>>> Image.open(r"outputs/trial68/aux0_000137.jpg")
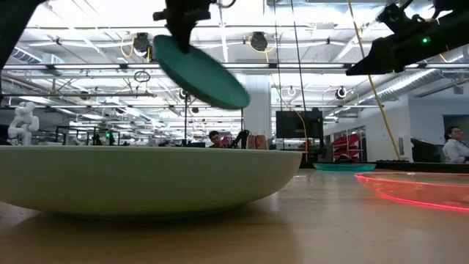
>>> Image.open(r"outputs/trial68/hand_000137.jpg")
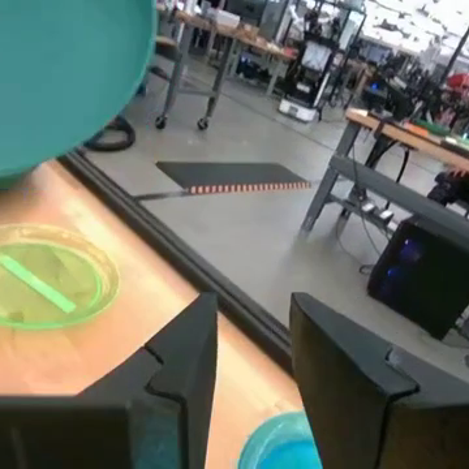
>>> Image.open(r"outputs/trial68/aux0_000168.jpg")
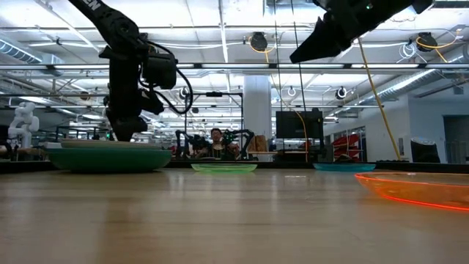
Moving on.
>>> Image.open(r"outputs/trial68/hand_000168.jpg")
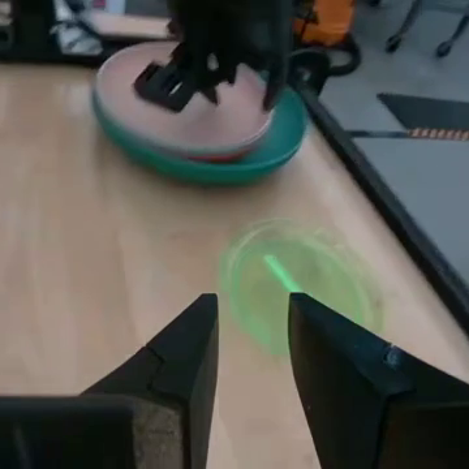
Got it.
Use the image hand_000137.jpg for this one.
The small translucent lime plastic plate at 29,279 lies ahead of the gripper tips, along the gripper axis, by 26 cm.
